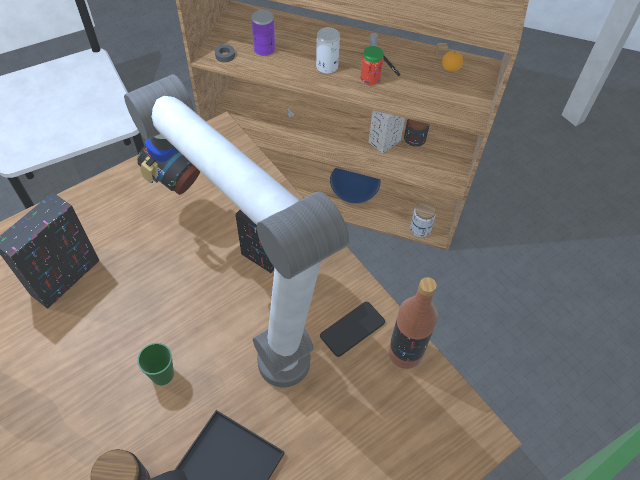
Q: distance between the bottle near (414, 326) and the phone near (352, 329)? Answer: 0.23 m
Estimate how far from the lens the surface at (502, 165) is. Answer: 2.52 m
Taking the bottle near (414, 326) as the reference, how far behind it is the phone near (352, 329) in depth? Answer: 0.20 m
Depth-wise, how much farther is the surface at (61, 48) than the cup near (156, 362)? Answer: 1.47 m
